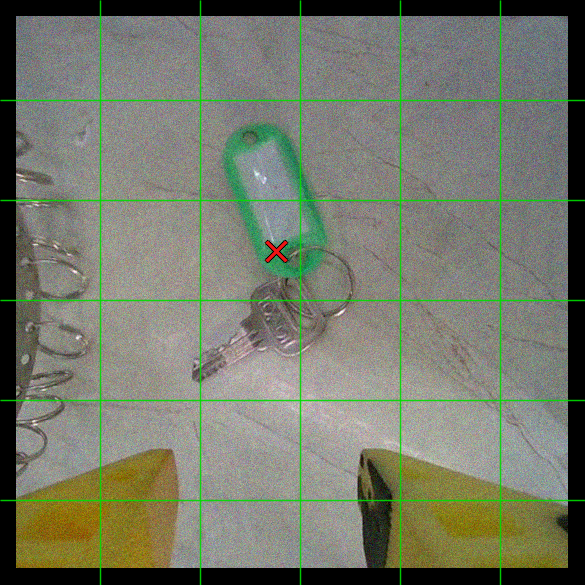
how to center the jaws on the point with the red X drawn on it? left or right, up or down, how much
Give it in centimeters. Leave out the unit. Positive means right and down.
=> (0.4, -2.3)
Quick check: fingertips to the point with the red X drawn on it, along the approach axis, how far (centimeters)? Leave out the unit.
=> 6.5
